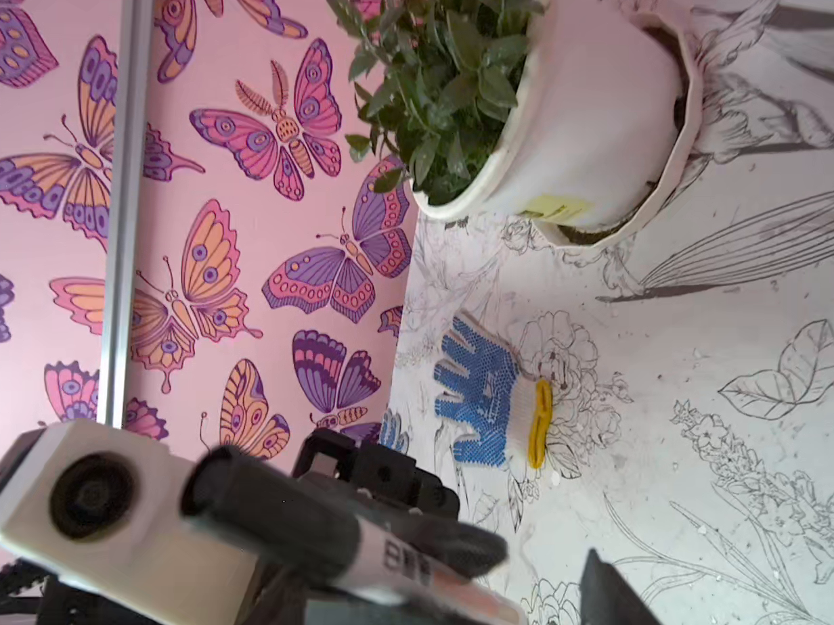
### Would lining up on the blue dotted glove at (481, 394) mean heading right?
Yes

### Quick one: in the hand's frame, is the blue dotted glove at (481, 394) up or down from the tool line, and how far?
Move the gripper 19.1 cm down.

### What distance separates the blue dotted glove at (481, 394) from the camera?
Its depth is about 49.4 cm.

